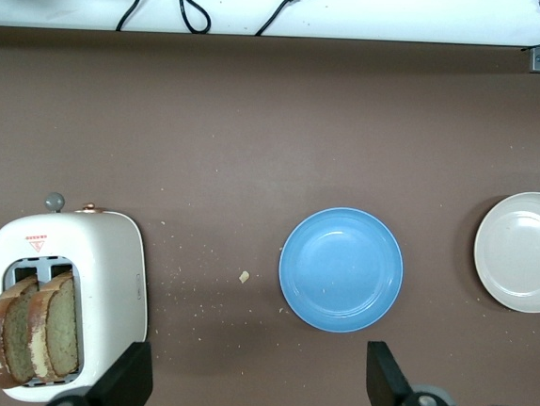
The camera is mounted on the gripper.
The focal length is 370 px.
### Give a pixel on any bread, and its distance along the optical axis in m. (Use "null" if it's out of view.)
(31, 325), 0.362 meters

